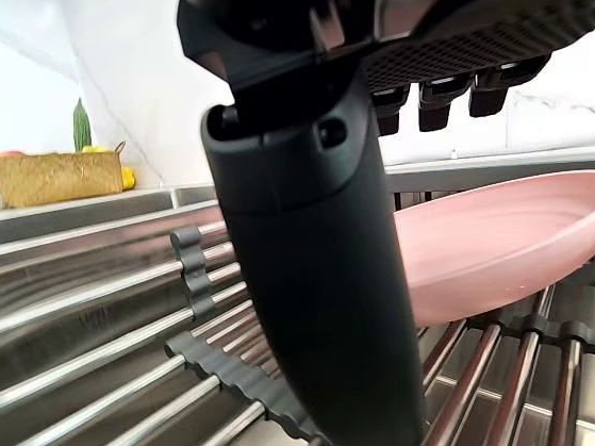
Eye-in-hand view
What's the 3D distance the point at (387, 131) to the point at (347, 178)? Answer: Around 0.118 meters, point to point.
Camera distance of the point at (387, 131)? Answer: 0.155 meters or so.
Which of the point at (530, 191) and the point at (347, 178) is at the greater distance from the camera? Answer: The point at (530, 191) is further.
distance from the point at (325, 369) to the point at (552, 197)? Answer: Looks like 0.227 meters.
